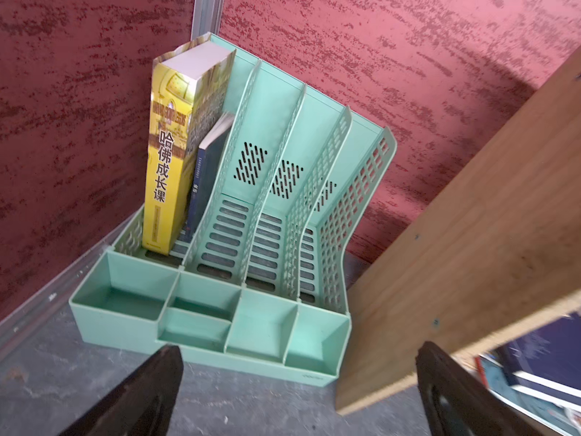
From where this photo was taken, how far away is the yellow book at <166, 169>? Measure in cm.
The yellow book at <166, 169> has a depth from the camera of 29.9 cm.
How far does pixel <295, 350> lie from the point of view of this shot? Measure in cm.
Pixel <295, 350> appears at a camera distance of 38.2 cm.
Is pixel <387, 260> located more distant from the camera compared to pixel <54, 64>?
yes
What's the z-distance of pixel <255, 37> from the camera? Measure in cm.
Pixel <255, 37> sits 41.4 cm from the camera.
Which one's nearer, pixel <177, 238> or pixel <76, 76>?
Of pixel <76, 76> and pixel <177, 238>, the one nearer the lens is pixel <76, 76>.
